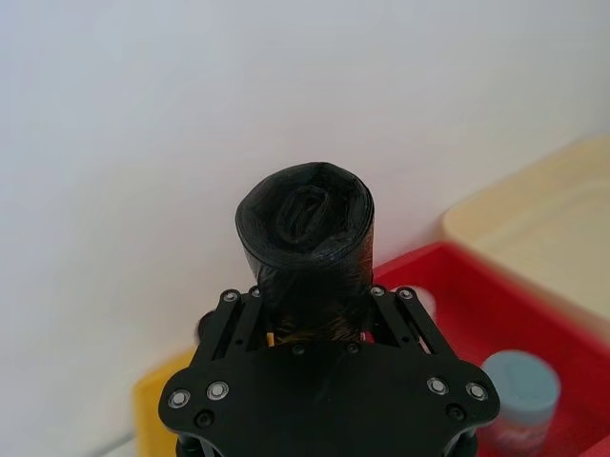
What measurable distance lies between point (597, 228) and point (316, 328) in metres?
0.58

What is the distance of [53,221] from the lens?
0.27 m

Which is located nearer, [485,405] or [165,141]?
[485,405]

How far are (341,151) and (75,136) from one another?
0.769 feet

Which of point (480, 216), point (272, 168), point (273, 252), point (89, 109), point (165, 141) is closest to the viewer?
point (273, 252)

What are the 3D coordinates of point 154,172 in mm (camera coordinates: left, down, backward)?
(118, -45, -296)

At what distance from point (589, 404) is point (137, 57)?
1.472 ft

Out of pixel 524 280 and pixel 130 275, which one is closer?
pixel 130 275

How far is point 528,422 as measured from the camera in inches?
10.15

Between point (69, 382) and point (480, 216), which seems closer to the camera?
point (69, 382)

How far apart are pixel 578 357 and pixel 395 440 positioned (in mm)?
305

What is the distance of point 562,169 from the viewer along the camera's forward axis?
596 mm

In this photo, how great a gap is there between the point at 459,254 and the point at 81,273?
0.37 metres

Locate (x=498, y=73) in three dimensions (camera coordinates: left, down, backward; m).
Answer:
(-0.238, -0.192, -0.457)

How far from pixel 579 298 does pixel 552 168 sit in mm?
238

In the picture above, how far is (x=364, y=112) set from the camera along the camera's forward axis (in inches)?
14.98

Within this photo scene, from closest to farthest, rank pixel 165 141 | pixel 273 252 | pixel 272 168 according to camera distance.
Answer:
pixel 273 252 < pixel 165 141 < pixel 272 168

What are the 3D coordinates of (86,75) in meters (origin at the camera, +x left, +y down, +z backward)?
(0.147, -0.104, -0.251)

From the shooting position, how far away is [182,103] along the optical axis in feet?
0.95

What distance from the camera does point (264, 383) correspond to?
10.7cm

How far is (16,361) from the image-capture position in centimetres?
28.7

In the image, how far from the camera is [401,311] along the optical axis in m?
0.15

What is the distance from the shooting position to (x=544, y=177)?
58.8cm
